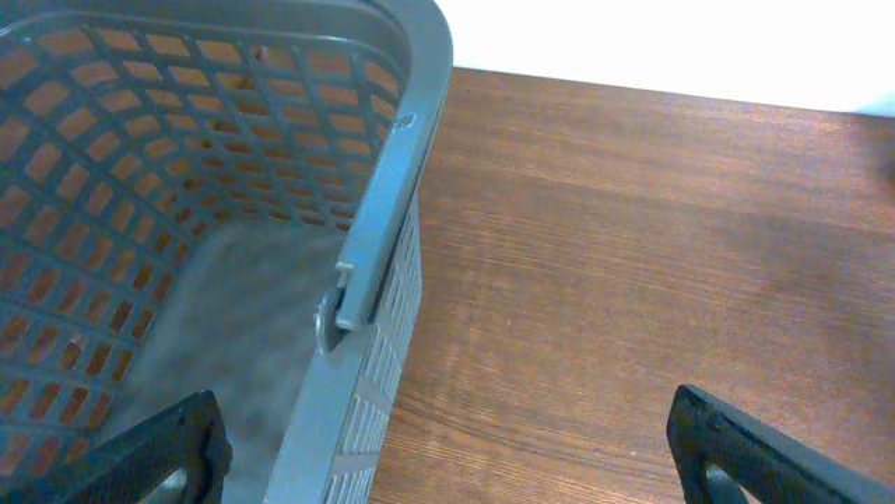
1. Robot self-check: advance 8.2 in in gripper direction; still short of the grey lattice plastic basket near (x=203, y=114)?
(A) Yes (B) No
A
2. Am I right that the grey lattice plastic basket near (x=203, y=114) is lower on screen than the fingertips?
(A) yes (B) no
B
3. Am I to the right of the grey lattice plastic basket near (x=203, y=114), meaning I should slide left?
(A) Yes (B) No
A
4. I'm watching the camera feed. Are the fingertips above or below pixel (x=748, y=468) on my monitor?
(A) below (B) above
B
